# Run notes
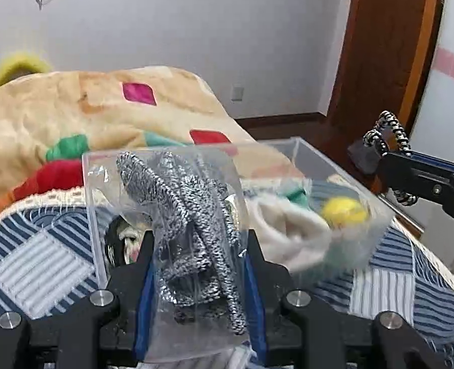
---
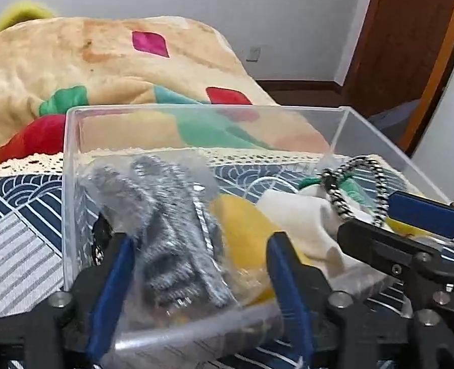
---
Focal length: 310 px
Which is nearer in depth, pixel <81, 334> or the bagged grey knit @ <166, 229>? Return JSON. {"estimate": "pixel <81, 334>"}
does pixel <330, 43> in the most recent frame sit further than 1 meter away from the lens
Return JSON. {"estimate": true}
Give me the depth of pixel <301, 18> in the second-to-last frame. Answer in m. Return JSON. {"estimate_m": 1.87}
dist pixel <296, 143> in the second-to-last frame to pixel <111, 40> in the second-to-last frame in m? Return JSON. {"estimate_m": 1.34}
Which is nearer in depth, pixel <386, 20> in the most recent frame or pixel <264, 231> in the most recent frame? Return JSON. {"estimate": "pixel <264, 231> in the most recent frame"}
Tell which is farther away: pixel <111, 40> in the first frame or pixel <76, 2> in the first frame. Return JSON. {"estimate": "pixel <111, 40> in the first frame"}
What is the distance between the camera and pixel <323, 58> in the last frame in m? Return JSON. {"estimate_m": 2.07}
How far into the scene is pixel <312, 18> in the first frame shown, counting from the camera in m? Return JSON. {"estimate_m": 1.91}
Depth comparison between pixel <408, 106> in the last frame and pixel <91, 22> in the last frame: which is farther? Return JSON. {"estimate": "pixel <408, 106> in the last frame"}
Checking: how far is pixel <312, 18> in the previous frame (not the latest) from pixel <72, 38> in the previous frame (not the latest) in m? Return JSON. {"estimate_m": 1.59}
